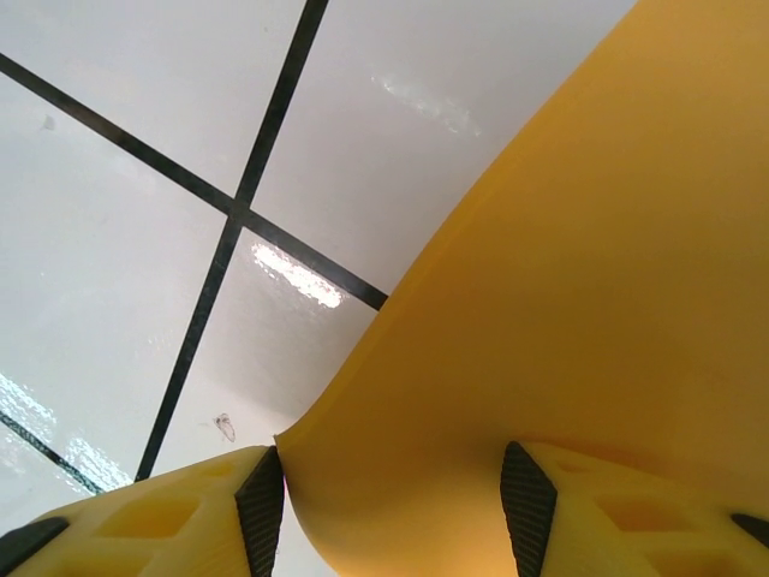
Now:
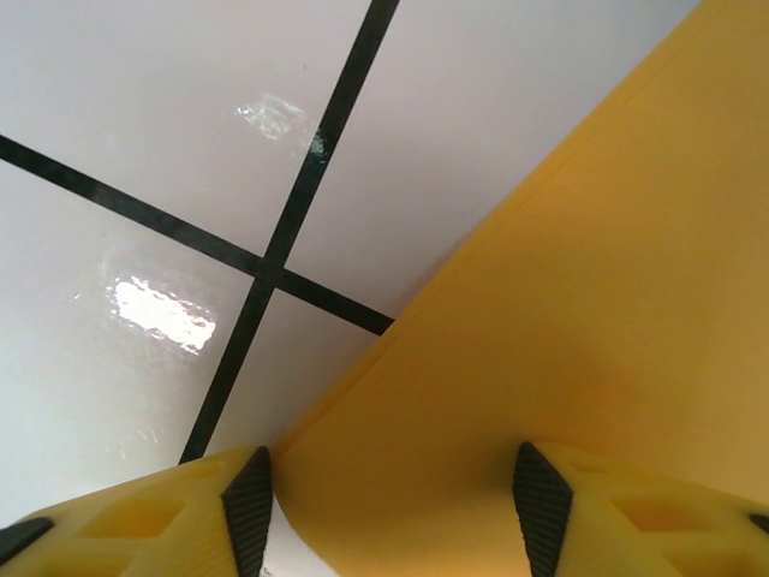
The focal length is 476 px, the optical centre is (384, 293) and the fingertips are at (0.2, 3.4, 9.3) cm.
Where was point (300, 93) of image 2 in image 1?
[260, 53]
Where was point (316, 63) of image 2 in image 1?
[274, 26]
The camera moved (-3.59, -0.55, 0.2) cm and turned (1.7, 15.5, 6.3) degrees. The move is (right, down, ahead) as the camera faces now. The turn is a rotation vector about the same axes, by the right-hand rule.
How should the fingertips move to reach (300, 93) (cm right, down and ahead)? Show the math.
Match in image 1: (260, 53)
Lens distortion: small
Corrected for the turn = (260, 53) rotated by (-1.7, -15.5, -6.3) degrees = (82, 66)
Shift in x = 82 - 300 = -218 px
Pixels from centre = 82 - 384 = -302 px
Depth = (focal length * move right - pixels from centre * move ahead) / shift = (476 * (-3.59) - (-302) * 0.2) / (-218) = (-1708.84 - (-60.4)) / (-218) = -1648.44 / (-218) = 7.6 cm
Right of the camera = (x - centre x) * depth / focal length = (300 - 384) * 7.6 / 476 = -1.3 cm
Down from the camera = (y - centre y) * depth / focal length = (93 - 293) * 7.6 / 476 = -3.2 cm
From the fingertips = (right, down, depth) - fingertips = (-1.3, -3.2, 7.6) - (0.2, 3.4, 9.3) = (-1.5, -6.6, -1.7) cm
If I closed now, would that point be between the fingertips? no
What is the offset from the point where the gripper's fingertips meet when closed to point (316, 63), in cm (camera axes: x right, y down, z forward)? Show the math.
Match in image 1: (274, 26)
Lens distortion: small
Corrected for the turn = (274, 26) rotated by (-1.7, -15.5, -6.3) degrees = (96, 37)
Shift in x = 96 - 316 = -220 px
Pixels from centre = 96 - 384 = -288 px
Depth = (focal length * move right - pixels from centre * move ahead) / shift = (476 * (-3.59) - (-288) * 0.2) / (-220) = (-1708.84 - (-57.6)) / (-220) = -1651.24 / (-220) = 7.5 cm
Right of the camera = (x - centre x) * depth / focal length = (316 - 384) * 7.5 / 476 = -1.1 cm
Down from the camera = (y - centre y) * depth / focal length = (63 - 293) * 7.5 / 476 = -3.6 cm
From the fingertips = (right, down, depth) - fingertips = (-1.1, -3.6, 7.5) - (0.2, 3.4, 9.3) = (-1.3, -7.0, -1.8) cm
If I closed now, would that point be between the fingertips? no
